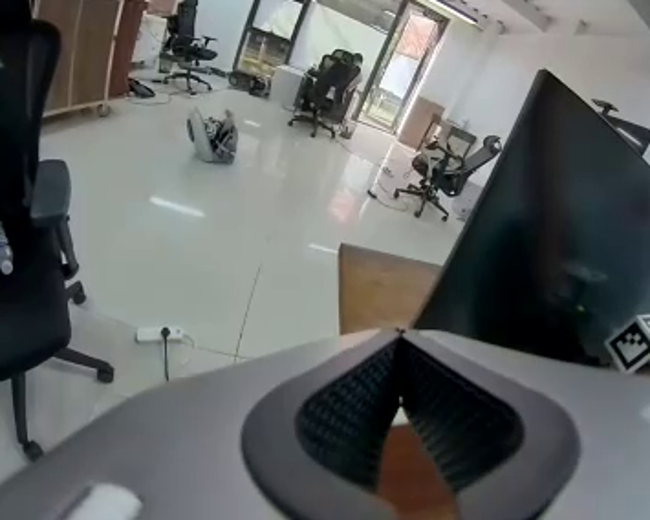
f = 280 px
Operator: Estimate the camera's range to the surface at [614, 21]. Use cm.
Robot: 111.6 cm
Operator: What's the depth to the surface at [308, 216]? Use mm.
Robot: 1905 mm
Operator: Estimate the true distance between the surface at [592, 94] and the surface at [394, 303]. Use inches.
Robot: 120.5 in
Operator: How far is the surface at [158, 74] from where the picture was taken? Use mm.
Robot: 3252 mm
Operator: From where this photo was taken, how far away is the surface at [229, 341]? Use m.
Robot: 1.094 m
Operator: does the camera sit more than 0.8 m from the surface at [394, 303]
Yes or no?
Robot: no
